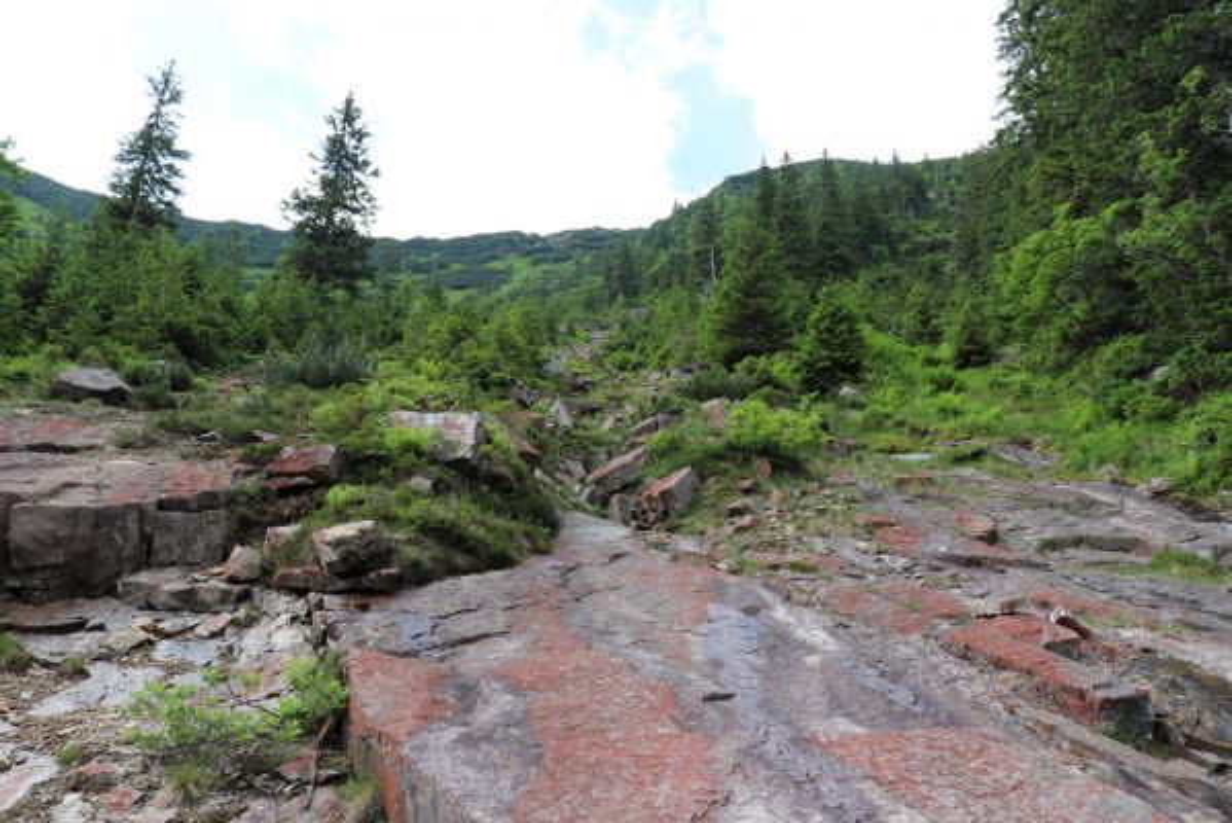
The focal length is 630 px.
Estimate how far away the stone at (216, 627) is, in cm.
568.8
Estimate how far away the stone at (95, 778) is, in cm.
358.0
